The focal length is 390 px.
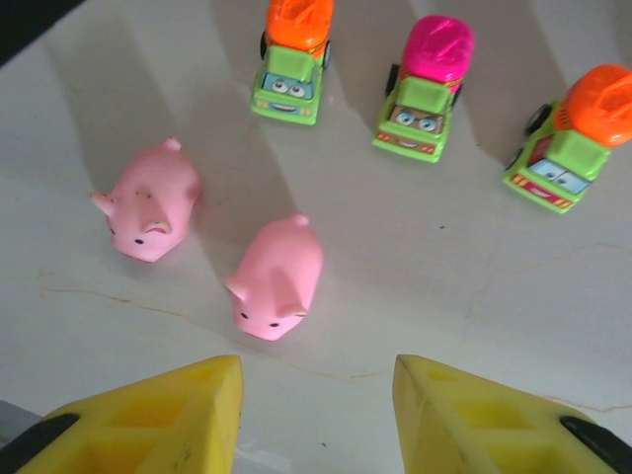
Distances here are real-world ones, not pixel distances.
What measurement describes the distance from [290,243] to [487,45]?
0.449 feet

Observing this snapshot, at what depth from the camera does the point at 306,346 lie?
0.524 ft

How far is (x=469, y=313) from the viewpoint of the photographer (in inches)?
6.32

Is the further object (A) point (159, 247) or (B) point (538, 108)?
(B) point (538, 108)

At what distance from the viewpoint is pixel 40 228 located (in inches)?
6.75

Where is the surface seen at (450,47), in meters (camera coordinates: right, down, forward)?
(0.051, -0.071, 0.145)

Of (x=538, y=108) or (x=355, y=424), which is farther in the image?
(x=538, y=108)

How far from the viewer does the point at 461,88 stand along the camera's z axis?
0.588 ft

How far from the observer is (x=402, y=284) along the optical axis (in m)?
0.163

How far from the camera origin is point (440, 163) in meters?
0.173

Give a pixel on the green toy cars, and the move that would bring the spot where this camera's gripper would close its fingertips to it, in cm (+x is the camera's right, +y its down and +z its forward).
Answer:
(288, 59), offset (-1.1, -10.3, 5.7)

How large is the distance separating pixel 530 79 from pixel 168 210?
172mm

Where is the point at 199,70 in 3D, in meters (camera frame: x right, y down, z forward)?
(-0.055, -0.080, 0.184)

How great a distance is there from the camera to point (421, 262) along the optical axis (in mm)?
165

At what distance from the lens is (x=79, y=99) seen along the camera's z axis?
0.600 ft

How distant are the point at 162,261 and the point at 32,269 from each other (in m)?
0.058

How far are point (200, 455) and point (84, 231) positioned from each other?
141mm
